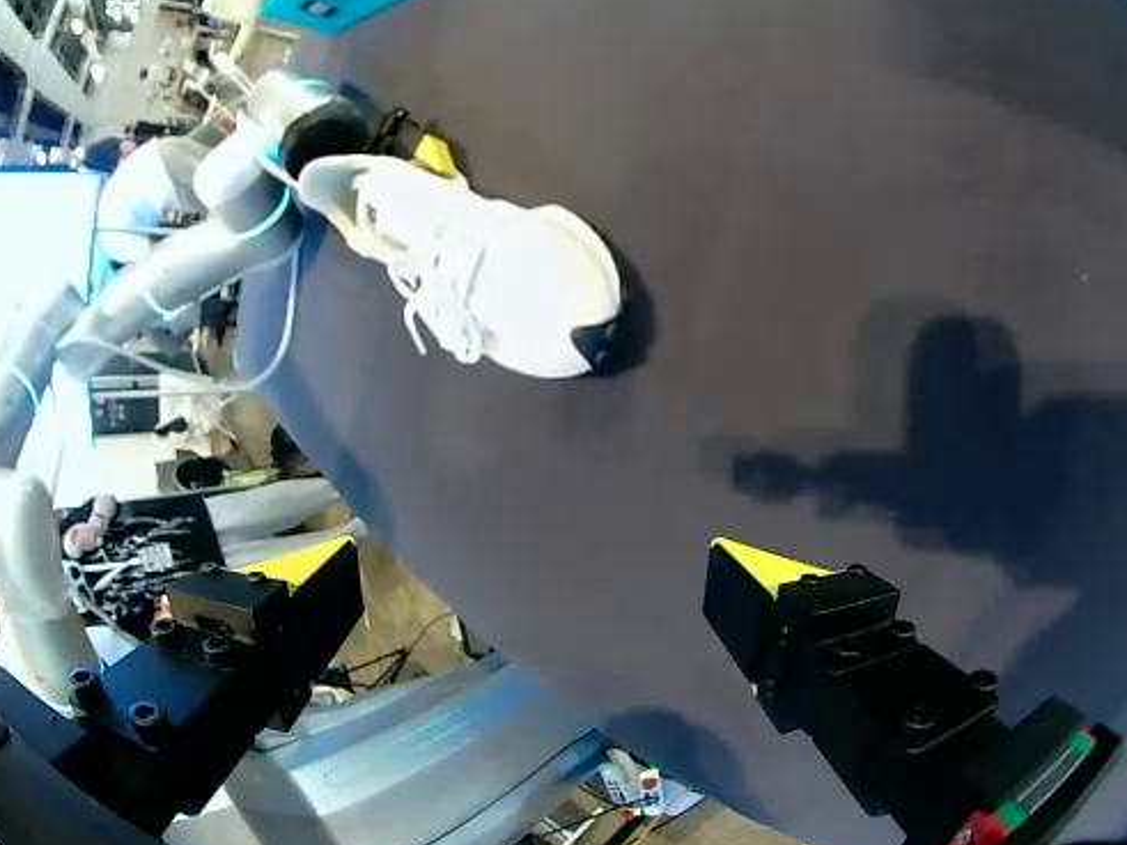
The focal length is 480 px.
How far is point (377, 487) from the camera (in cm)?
50.1
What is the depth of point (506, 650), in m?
0.380
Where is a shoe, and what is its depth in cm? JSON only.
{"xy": [515, 288], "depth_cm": 26.6}
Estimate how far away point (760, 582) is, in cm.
8.1
